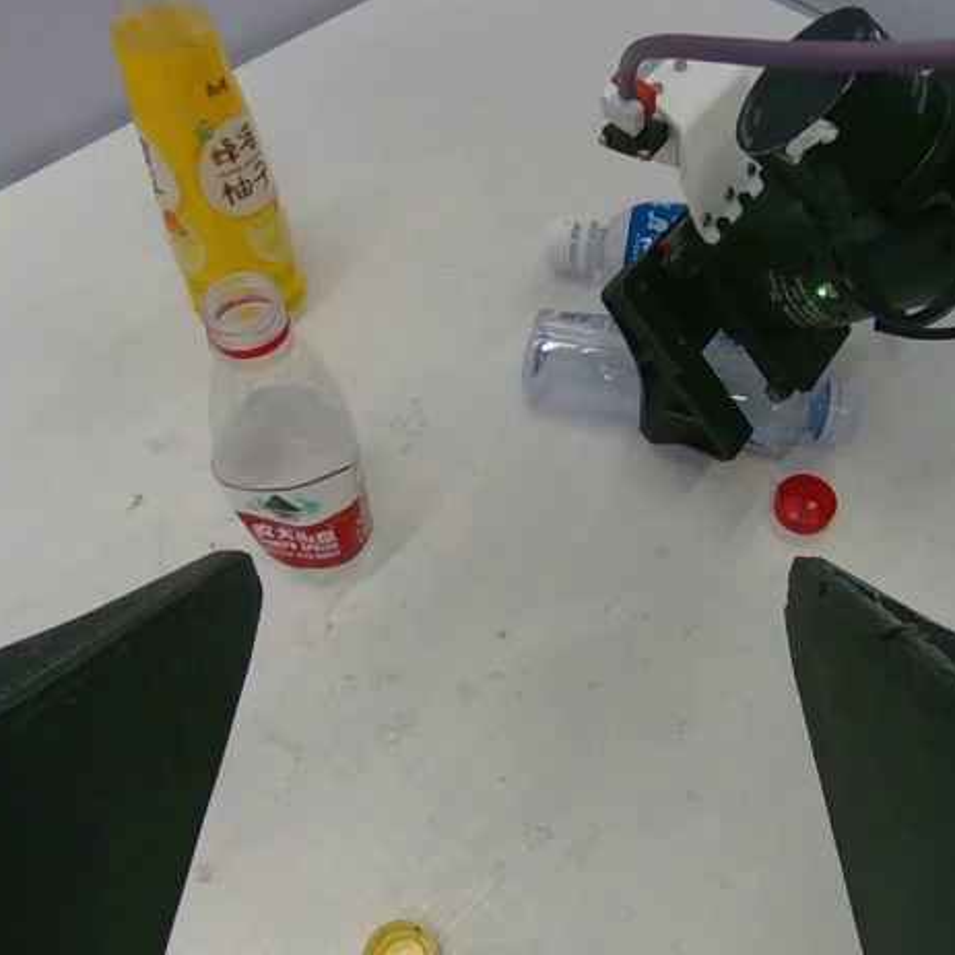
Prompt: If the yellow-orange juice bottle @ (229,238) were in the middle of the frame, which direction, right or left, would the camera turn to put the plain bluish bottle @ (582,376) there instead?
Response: right

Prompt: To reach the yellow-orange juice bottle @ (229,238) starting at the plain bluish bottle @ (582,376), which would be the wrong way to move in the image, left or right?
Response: right

